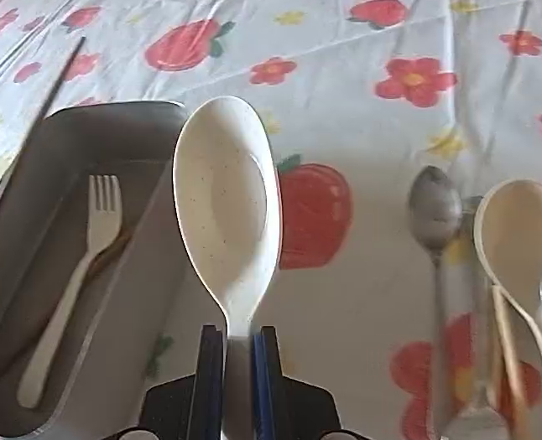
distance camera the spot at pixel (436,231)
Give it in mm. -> approx. 262 millimetres
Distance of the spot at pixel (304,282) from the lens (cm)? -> approx. 26.6 centimetres
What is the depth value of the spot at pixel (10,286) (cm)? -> approx. 30.3 centimetres
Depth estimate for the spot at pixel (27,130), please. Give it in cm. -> approx. 42.2 centimetres
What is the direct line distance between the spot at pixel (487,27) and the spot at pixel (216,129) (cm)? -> approx. 30.9 centimetres
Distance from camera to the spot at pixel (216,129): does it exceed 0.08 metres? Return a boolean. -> true
